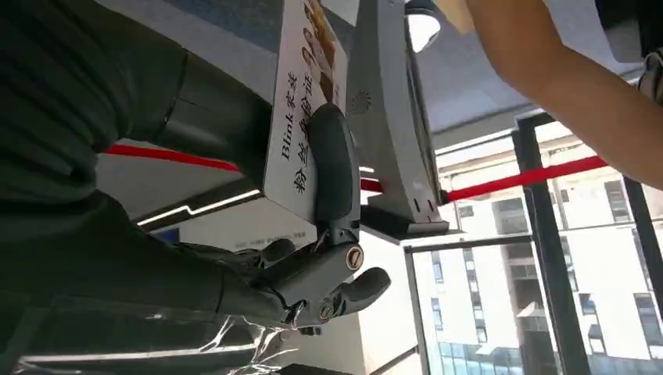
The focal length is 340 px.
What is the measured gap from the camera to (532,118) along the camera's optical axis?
326.7 cm

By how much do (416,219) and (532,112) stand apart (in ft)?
8.992

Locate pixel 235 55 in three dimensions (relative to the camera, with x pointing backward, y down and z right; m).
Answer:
(-1.733, -0.696, -0.496)

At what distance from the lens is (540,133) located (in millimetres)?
3296

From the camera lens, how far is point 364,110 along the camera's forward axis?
127.3 centimetres

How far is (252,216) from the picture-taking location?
4.087 meters

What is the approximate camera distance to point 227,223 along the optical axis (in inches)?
172.36

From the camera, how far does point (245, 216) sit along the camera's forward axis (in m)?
4.172

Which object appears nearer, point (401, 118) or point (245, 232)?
point (401, 118)

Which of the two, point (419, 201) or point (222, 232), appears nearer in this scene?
point (419, 201)

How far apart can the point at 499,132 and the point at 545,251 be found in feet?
3.890

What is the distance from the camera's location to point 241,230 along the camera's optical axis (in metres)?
4.177

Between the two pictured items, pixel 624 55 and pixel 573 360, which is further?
pixel 573 360

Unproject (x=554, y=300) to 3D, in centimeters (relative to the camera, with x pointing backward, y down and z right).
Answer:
(-280.1, 92.5, 186.2)

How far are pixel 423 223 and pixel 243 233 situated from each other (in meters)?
3.341

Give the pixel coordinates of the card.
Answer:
(301, 101)

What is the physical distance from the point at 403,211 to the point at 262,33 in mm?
1085

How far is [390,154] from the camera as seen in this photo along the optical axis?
1192mm
